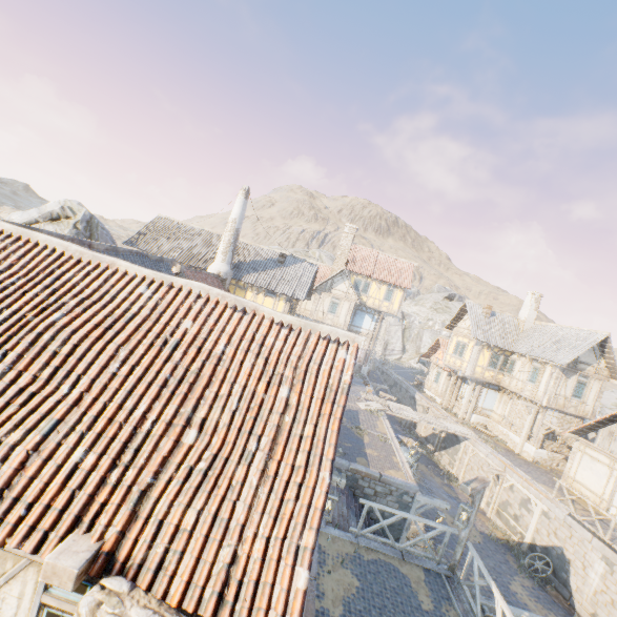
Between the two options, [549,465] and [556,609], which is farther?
[549,465]

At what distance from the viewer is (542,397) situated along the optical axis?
2310 cm

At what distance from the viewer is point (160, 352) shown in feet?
18.2

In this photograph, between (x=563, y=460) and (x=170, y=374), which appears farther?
(x=563, y=460)

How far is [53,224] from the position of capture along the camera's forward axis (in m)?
20.0

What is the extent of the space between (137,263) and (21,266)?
5696mm

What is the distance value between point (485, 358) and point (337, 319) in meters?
13.8

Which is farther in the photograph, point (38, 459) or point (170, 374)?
point (170, 374)

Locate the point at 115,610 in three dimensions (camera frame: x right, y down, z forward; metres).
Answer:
(-1.89, 2.96, 3.31)

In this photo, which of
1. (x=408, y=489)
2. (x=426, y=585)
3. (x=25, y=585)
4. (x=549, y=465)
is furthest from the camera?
(x=549, y=465)

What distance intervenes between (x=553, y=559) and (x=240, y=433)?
20171mm

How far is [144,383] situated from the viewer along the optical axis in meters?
5.14

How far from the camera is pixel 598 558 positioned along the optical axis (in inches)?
566

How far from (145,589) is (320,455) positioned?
7.99 ft

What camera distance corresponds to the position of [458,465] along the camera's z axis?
81.1ft

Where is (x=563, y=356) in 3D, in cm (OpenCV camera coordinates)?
(1741, 331, 2255)

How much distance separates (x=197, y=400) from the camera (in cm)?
509

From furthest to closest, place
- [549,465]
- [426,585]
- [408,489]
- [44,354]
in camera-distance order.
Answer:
[549,465], [408,489], [426,585], [44,354]

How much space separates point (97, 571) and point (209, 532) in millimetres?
1170

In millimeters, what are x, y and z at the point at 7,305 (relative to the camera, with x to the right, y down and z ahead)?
(-4964, -47, 5656)

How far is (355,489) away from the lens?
14475 mm

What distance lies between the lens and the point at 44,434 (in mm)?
4452

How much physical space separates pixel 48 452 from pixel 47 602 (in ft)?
5.24
